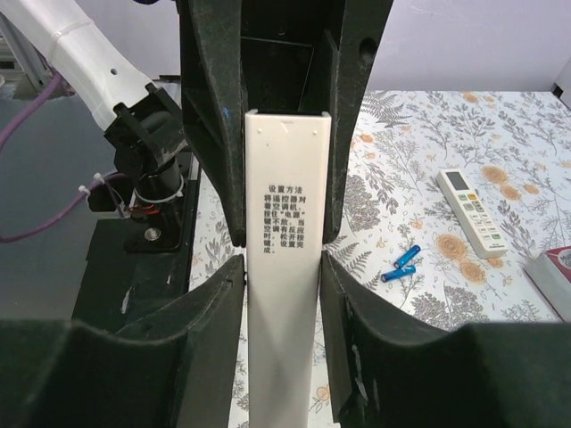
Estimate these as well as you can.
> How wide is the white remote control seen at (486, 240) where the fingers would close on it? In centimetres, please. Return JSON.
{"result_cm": 3.9}
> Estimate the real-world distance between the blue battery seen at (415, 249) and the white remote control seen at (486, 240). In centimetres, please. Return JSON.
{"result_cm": 9.3}
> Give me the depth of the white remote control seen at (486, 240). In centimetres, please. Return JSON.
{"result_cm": 44.4}
